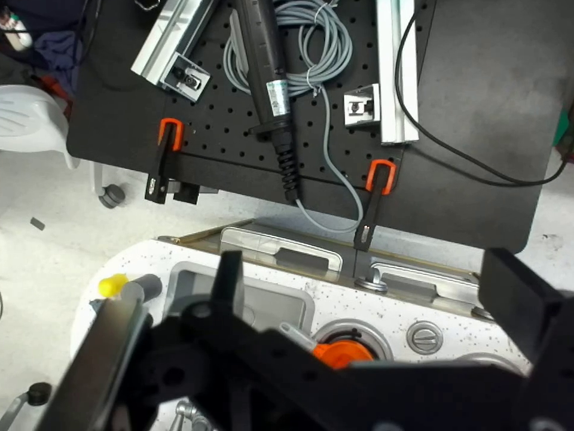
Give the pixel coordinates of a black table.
(x=475, y=120)
